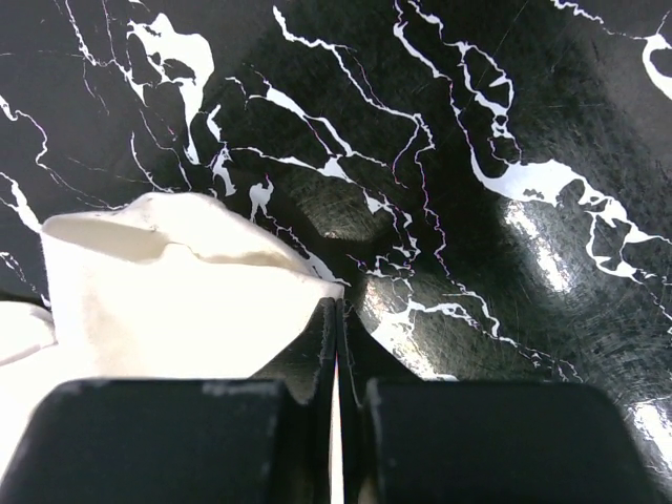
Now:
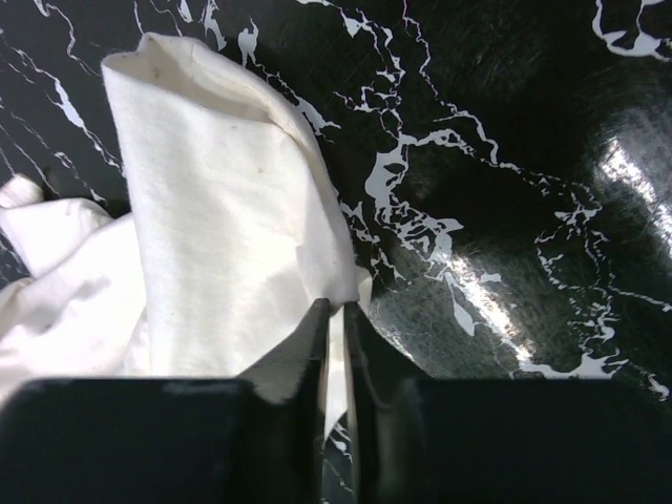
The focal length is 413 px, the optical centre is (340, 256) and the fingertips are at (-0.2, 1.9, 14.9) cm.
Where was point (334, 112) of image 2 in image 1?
[345, 271]
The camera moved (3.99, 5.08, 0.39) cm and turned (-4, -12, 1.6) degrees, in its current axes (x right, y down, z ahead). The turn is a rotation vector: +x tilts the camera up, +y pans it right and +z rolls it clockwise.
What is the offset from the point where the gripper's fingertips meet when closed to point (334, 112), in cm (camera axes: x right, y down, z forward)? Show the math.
In image 1: (345, 271)
Lens distortion: small
Without the rotation = (345, 271) rotated by (4, 12, -1.6) degrees = (433, 241)
Shift in y = 241 - 112 = 129 px
Pixels from centre = 241 - 256 = -15 px
Depth = (focal length * move down - pixels from centre * move ahead) / shift = (413 * 5.08 - (-15) * 0.39) / 129 = (2098.04 - (-5.85)) / 129 = 2103.89 / 129 = 16.3 cm
Right of the camera = (x - centre x) * depth / focal length = (334 - 340) * 16.3 / 413 = -0.2 cm
Down from the camera = (y - centre y) * depth / focal length = (112 - 256) * 16.3 / 413 = -5.7 cm
Offset = (right, down, depth) - fingertips = (-0.2, -5.7, 16.3) - (-0.2, 1.9, 14.9) = (0.0, -7.6, 1.4) cm
Is that point where the fingertips would close? no
